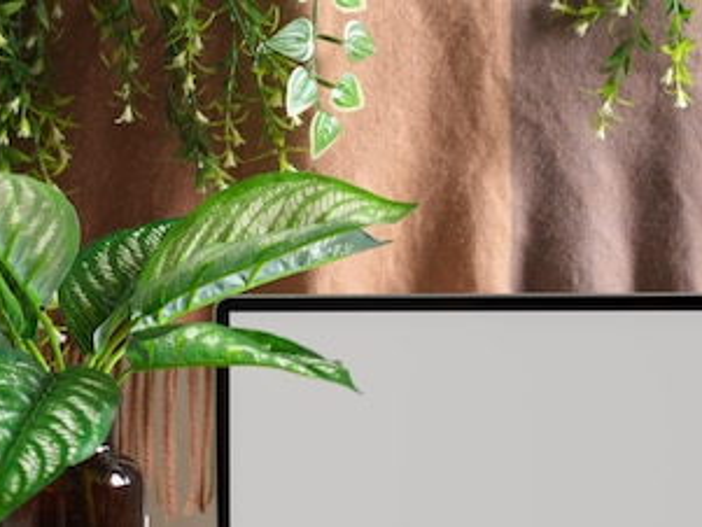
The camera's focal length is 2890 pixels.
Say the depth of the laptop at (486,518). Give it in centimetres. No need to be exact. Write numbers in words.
one hundred sixty-four centimetres
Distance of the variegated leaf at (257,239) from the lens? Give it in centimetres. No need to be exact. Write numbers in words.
one hundred fifty-four centimetres
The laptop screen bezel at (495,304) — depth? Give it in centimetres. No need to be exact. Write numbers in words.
one hundred sixty-four centimetres
